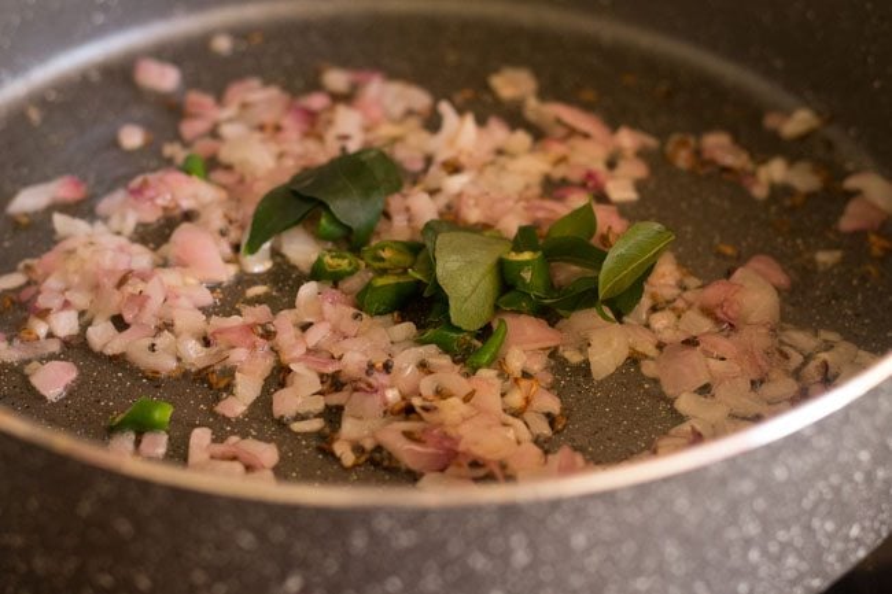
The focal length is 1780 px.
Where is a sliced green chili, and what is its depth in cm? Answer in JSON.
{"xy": [386, 294], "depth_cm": 35.9}
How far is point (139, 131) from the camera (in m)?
0.418
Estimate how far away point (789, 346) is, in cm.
36.3
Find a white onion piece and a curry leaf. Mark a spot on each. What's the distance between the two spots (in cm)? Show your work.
White onion piece: at (607, 350), depth ≈ 35.8 cm
Curry leaf: at (332, 191), depth ≈ 37.7 cm
Gap across the image ≈ 6.5 cm
Depth gap = 37.7 - 35.8 = 1.9 cm
Total distance = sqrt(gap across the image^2 + depth gap^2) = sqrt(6.5^2 + 1.9^2) = 6.8 cm
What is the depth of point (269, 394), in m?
0.351
